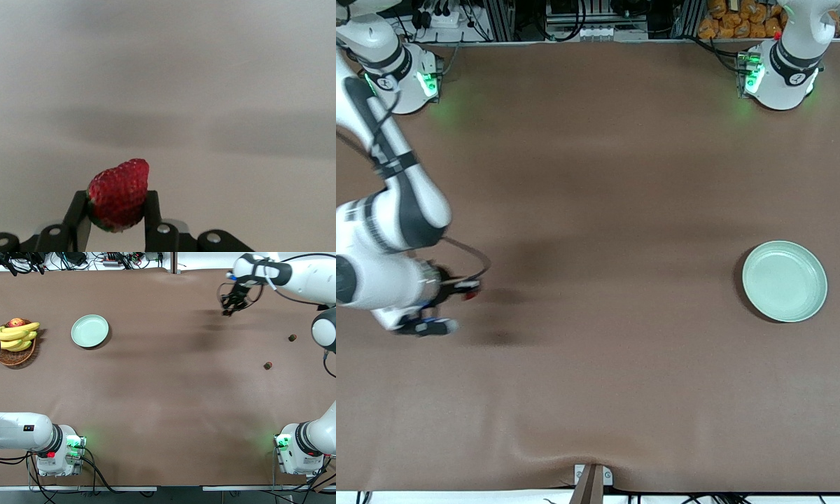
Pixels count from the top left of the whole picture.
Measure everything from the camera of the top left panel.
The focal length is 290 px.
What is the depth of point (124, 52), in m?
0.236
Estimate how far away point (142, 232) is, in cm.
30.0
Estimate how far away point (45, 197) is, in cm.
32.2
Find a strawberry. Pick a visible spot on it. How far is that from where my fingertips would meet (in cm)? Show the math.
Where the fingertips would meet: at (116, 205), depth: about 16.4 cm
Strawberry: at (119, 193), depth: about 14.1 cm
Ahead = object depth - fingertip depth = 14.1 - 16.4 = -2.3 cm
Right of the fingertips: about 0.3 cm
Down from the fingertips: about -1.5 cm
Distance = sqrt(ahead^2 + right^2 + down^2) = sqrt((-2.3)^2 + 0.3^2 + (-1.5)^2) = 2.8 cm
